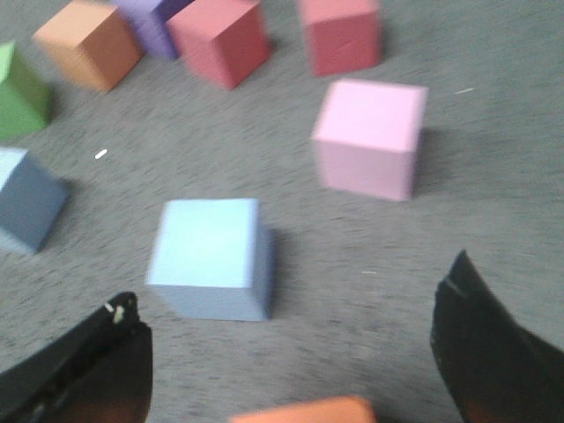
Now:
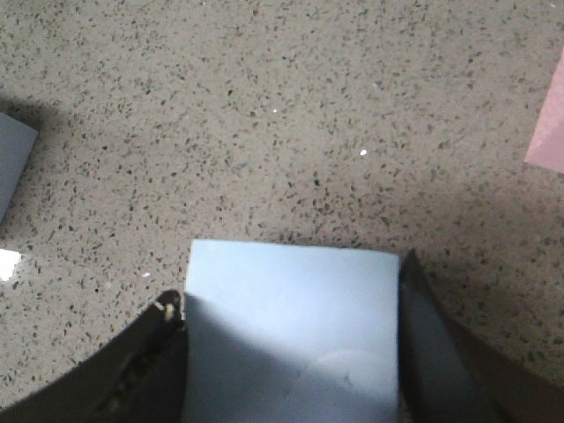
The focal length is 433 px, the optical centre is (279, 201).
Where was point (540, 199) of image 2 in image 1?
[332, 202]
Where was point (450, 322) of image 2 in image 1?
on the gripper
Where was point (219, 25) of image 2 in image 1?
[178, 136]
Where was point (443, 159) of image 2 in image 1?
[288, 189]
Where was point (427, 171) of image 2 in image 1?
[281, 195]
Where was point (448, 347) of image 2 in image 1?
on the gripper
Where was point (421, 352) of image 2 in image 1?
on the gripper
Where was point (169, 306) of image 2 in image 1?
on the gripper
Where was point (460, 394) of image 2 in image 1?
on the gripper
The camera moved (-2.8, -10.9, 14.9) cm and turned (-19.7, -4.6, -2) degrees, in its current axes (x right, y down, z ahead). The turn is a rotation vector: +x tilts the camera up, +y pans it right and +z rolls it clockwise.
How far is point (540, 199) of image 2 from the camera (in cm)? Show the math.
Same point in image 1: (332, 202)
Lens distortion: small
Without the rotation = (332, 202) rotated by (19.7, 4.6, 2) degrees = (375, 49)
Parallax in x = 375 − 540 = -165 px
Pixels from centre = 375 − 279 = 96 px
Depth = (focal length × move right − pixels from centre × move ahead) ÷ parallax = (433 × (-2.8) − 96 × 14.9) ÷ (-165) = (-1212.4 − 1430.4) ÷ (-165) = -2642.8 ÷ (-165) = 16.0 cm
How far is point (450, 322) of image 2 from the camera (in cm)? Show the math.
Same point in image 1: it moves with the camera, so can't triangulate
Depth ≈ 9.0 cm
